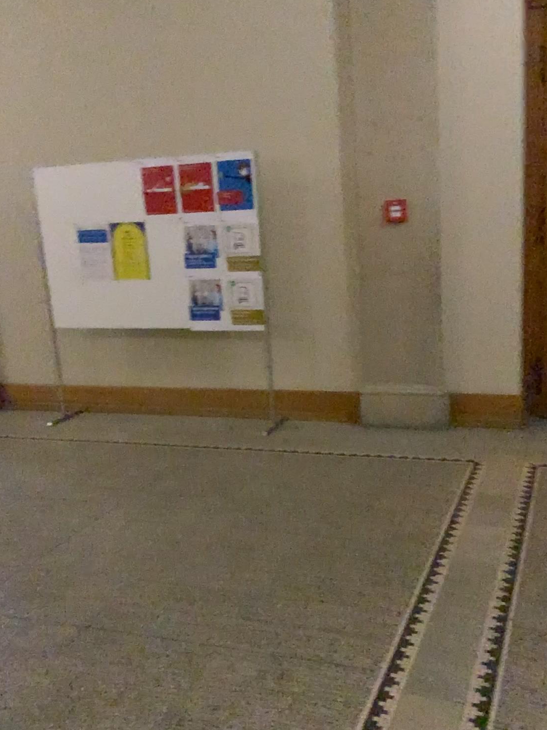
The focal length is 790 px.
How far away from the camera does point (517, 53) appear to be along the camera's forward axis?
494 cm

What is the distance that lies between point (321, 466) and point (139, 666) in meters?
2.20

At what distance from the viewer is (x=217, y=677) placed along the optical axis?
2679 millimetres

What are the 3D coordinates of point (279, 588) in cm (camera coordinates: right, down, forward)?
(3, 93, 328)

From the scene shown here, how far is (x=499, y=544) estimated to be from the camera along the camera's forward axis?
11.7ft

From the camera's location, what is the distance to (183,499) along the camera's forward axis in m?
4.38

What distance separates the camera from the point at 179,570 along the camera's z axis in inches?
138

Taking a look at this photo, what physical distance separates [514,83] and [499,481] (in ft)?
8.12

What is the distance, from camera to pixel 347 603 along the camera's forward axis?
10.2 feet

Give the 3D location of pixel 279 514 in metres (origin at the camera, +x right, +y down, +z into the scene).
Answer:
(0.03, 0.77, 4.08)

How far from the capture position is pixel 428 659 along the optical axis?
2.70 meters

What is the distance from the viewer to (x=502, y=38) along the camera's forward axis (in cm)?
495

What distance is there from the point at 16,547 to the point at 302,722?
6.62 feet

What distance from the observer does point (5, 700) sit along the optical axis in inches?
104

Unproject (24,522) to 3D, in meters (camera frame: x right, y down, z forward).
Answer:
(-1.32, 0.83, 4.21)
